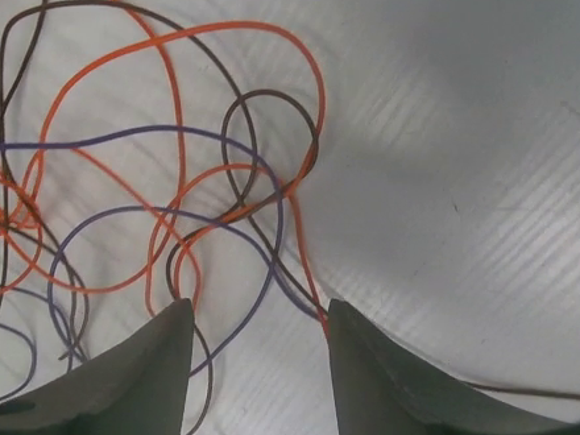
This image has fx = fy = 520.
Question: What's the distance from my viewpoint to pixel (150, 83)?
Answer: It's roughly 195 millimetres from the lens.

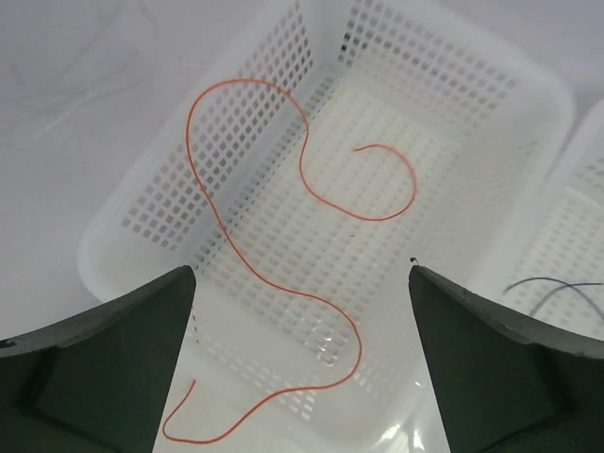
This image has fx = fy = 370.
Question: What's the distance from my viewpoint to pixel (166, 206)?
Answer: It's roughly 320 millimetres from the lens.

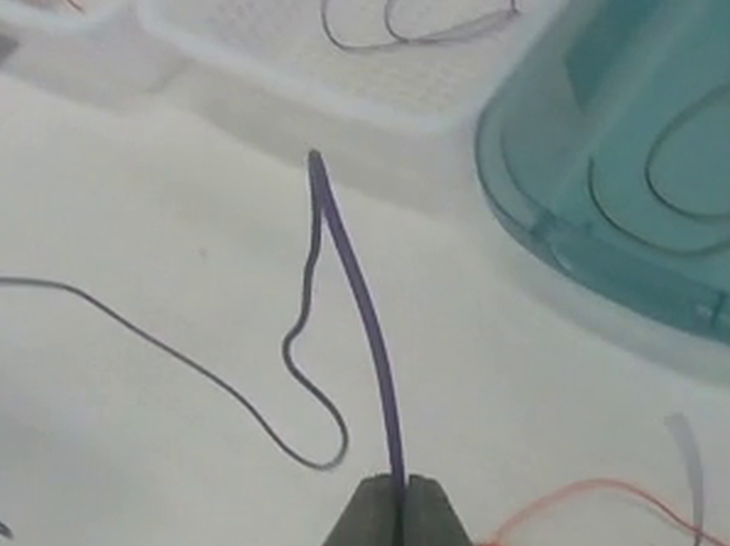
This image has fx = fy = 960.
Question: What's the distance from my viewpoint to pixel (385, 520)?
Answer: It's roughly 121 millimetres from the lens.

